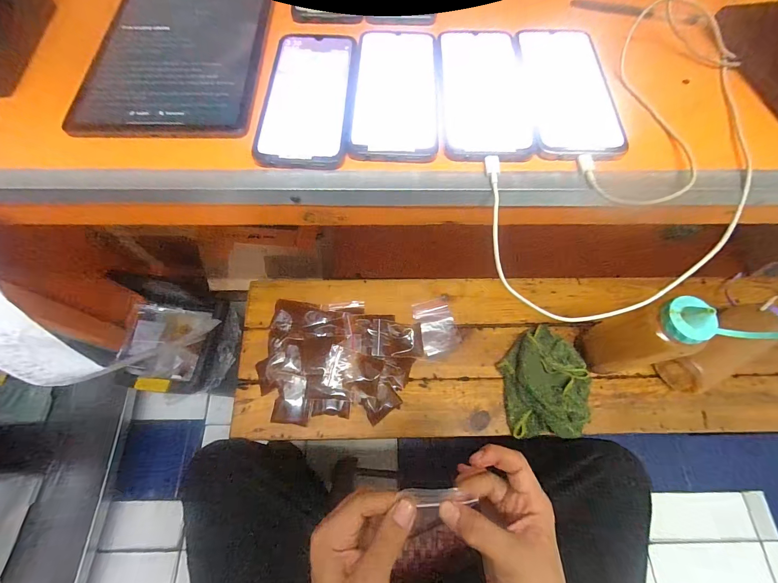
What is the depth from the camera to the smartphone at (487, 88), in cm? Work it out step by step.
Edges: (481, 31), (481, 159)
Real size across the view ≈ 12.3 cm
Size in pixels = 159 - 31 = 128 px
Focal length ≈ 340 px
Distance = focal length × real size / size in pixels = 340 × 12.3 / 128 = 32.7 cm
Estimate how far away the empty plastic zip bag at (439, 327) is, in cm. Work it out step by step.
Edges: (429, 301), (444, 353)
Real size across the view ≈ 10.3 cm
Size in pixels = √((444 - 429)² + (353 - 301)²) = 54 px
Distance = focal length × real size / size in pixels = 340 × 10.3 / 54 = 64.9 cm
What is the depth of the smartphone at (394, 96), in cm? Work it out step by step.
Edges: (395, 33), (395, 161)
Real size across the view ≈ 12.4 cm
Size in pixels = 161 - 33 = 128 px
Distance = focal length × real size / size in pixels = 340 × 12.4 / 128 = 32.9 cm
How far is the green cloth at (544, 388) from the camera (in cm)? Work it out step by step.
Edges: (543, 324), (543, 435)
Real size across the view ≈ 19.0 cm
Size in pixels = 435 - 324 = 111 px
Distance = focal length × real size / size in pixels = 340 × 19.0 / 111 = 58.2 cm
